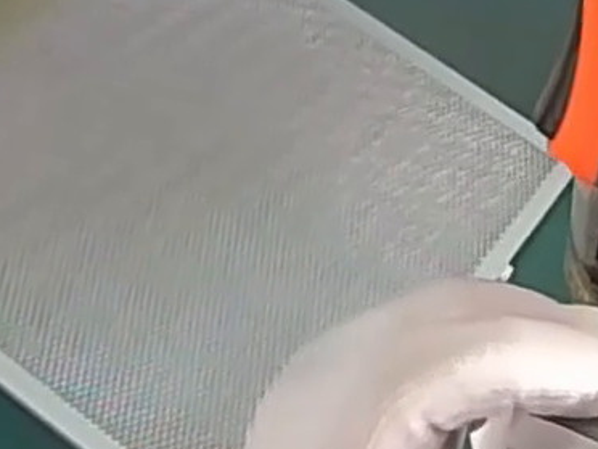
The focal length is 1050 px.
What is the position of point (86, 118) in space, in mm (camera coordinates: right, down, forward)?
(-107, -57, 586)

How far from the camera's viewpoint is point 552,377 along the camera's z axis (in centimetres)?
20.6

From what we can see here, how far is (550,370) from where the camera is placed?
20.6 centimetres

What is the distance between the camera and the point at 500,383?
0.203 meters

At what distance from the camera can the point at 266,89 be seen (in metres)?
0.601

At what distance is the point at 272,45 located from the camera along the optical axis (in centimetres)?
61.0

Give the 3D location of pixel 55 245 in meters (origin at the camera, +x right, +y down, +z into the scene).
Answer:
(-0.117, 0.009, 0.565)

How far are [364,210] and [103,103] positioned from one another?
14.7 cm

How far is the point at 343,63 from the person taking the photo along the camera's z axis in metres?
0.608

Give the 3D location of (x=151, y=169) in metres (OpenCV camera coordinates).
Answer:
(-0.073, -0.029, 0.580)

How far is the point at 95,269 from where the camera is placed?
1.851 feet

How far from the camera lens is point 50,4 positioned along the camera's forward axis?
61.3 centimetres

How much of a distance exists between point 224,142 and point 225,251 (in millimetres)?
61

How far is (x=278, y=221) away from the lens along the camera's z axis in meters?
0.581
